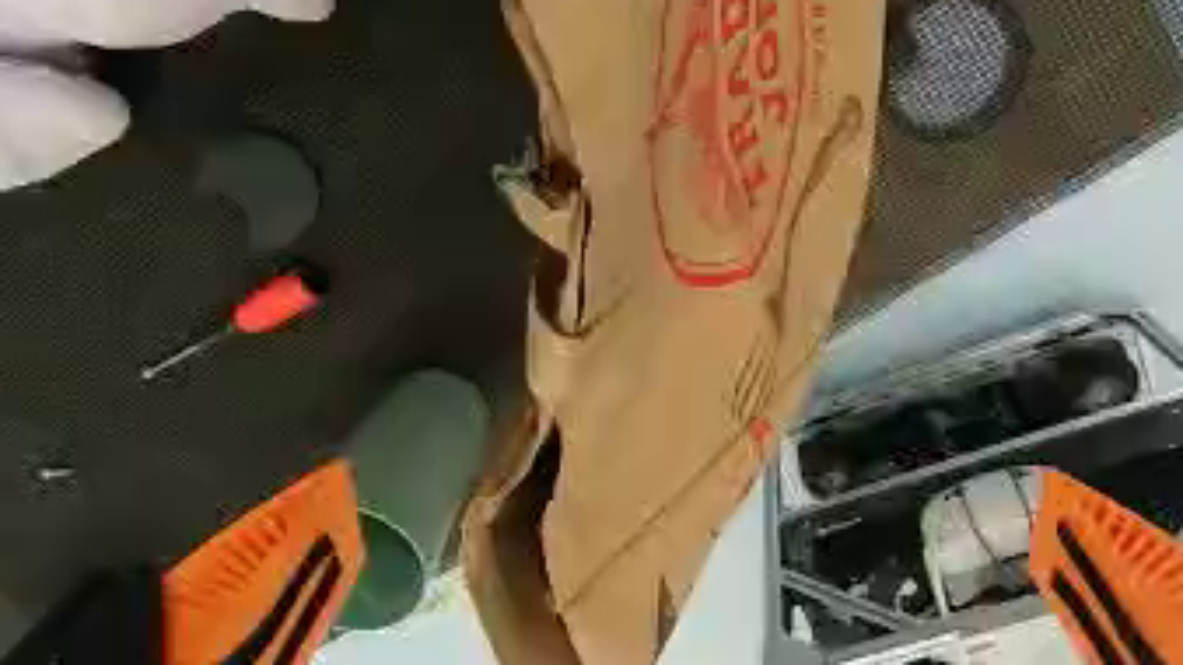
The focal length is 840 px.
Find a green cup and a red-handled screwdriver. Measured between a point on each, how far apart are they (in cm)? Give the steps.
Green cup: at (421, 442), depth ≈ 50.7 cm
Red-handled screwdriver: at (288, 295), depth ≈ 55.0 cm
Difference across the image ≈ 13.6 cm
Depth difference = 55.0 - 50.7 = 4.3 cm
Distance = √(difference across the image² + depth difference²) = √(13.6² + 4.3²) = 14.3 cm
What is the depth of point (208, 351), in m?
0.59
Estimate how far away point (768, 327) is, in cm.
37.1
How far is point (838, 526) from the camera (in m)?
0.93
